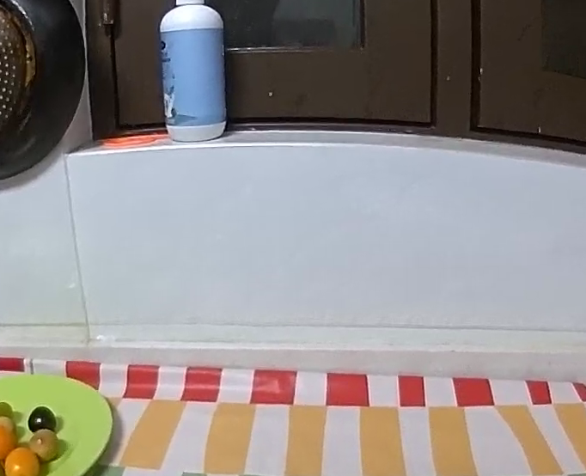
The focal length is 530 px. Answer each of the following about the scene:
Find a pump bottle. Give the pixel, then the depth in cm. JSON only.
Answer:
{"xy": [194, 56], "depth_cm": 46.6}

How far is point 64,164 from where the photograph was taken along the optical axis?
0.486 metres

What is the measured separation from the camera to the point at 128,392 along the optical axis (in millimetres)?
508

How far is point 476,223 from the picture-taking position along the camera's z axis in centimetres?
50.1

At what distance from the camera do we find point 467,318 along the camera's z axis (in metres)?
0.529

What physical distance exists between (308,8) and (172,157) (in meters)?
0.215

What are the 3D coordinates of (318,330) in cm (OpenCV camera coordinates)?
(2.6, 9.3, 53.3)

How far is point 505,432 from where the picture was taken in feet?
1.466

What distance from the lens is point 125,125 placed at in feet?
1.791

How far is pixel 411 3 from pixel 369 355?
1.210ft

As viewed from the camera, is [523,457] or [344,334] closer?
[523,457]

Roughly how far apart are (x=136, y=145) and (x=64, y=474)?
310 mm

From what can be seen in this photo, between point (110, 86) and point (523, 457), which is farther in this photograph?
point (110, 86)

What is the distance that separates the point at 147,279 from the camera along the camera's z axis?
52.0cm

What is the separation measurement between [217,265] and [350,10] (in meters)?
0.302

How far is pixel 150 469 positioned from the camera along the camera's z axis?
397 millimetres

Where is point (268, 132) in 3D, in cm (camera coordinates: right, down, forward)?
(-2.3, -10.6, 52.3)

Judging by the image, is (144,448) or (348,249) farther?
(348,249)
